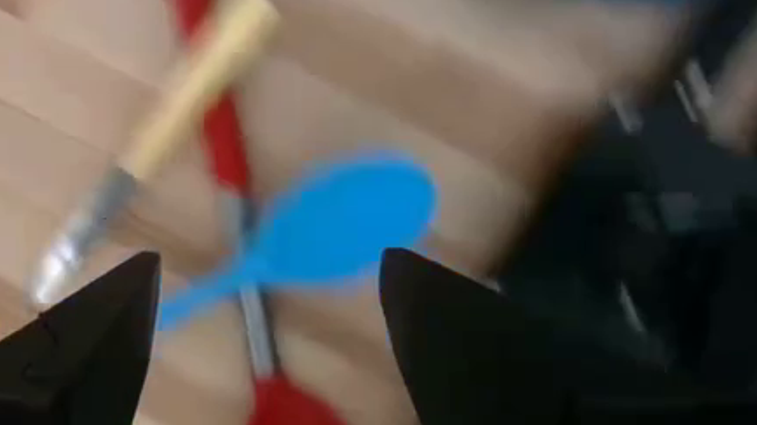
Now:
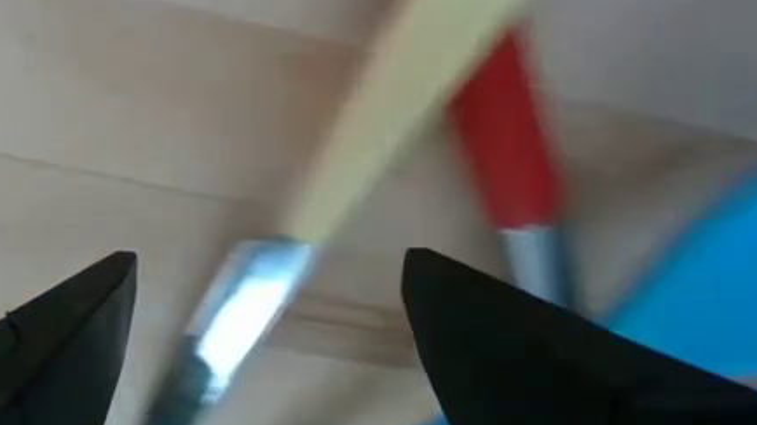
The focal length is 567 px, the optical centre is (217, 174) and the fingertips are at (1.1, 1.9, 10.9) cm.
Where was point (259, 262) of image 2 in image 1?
[112, 185]
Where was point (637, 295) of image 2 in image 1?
[269, 219]
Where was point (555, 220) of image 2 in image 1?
[245, 189]
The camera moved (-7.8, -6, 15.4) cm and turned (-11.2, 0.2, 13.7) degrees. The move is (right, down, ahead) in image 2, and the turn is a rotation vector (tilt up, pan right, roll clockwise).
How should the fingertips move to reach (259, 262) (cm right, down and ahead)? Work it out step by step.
In image 1: (112, 185)
Lens distortion: small
Corrected for the turn = (112, 185) rotated by (11.2, -0.2, -13.7) degrees = (101, 100)
Shift in y = 100 - 262 = -162 px
Pixels from centre = 100 - 174 = -74 px
Depth = (focal length * move down - pixels from centre * move ahead) / shift = (567 * (-6) - (-74) * 15.4) / (-162) = (-3402 - (-1139.6)) / (-162) = -2262.4 / (-162) = 14.0 cm
Right of the camera = (x - centre x) * depth / focal length = (259 - 217) * 14.0 / 567 = 1.0 cm
Down from the camera = (y - centre y) * depth / focal length = (262 - 174) * 14.0 / 567 = 2.2 cm
Offset = (right, down, depth) - fingertips = (1.0, 2.2, 14.0) - (1.1, 1.9, 10.9) = (-0.1, 0.3, 3.1) cm
Between the fingers? no
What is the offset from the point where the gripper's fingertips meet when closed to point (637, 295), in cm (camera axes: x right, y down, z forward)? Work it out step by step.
In image 1: (269, 219)
Lens distortion: small
Corrected for the turn = (269, 219) rotated by (11.2, -0.2, -13.7) degrees = (263, 95)
Shift in x = 263 - 637 = -374 px
Pixels from centre = 263 - 217 = 46 px
Depth = (focal length * move right - pixels from centre * move ahead) / shift = (567 * (-7.8) - 46 * 15.4) / (-374) = (-4422.6 - 708.4) / (-374) = -5131 / (-374) = 13.7 cm
Right of the camera: about 10.3 cm
Down from the camera: about 3.0 cm
Offset = (right, down, depth) - fingertips = (10.3, 3.0, 13.7) - (1.1, 1.9, 10.9) = (9.2, 1.1, 2.8) cm
Between the fingers? no
